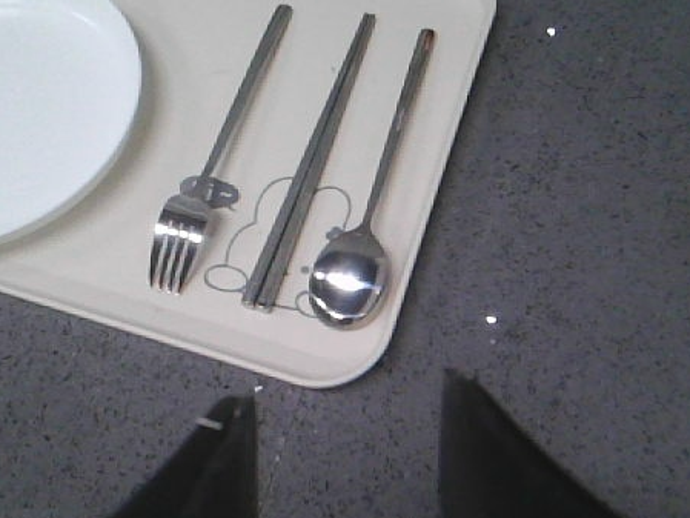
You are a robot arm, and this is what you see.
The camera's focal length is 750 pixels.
camera to the surface at x=357, y=428 longer than camera to the surface at x=246, y=131? Answer in JSON.
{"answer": false}

Is the surface at x=397, y=199 less than 60cm out from the lens? Answer in JSON.
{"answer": true}

Find the distance between the surface at x=248, y=131 and the surface at x=357, y=428. I need it in centimetres. Answer in JSON.
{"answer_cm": 16.7}

How far does the camera sit from the surface at x=248, y=131, in centimetres? Answer in JSON.
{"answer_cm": 40.3}

From the camera, how far is the surface at x=484, y=225, in centimetres? Answer in JSON.
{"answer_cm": 37.7}

From where this photo was taken, how far away is the surface at x=249, y=249, in centimetres? Answer in JSON.
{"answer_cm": 37.4}

What is the depth value of the surface at x=610, y=338, in centimetres? Answer in JSON.
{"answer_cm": 35.1}

